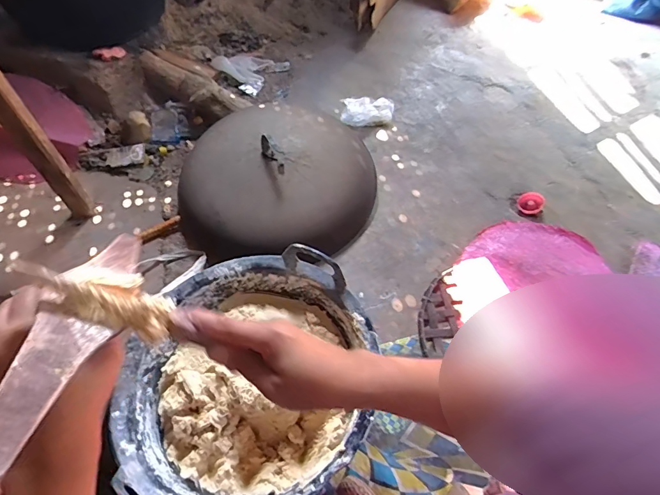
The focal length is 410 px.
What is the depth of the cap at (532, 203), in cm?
106.6
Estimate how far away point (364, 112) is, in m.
1.242
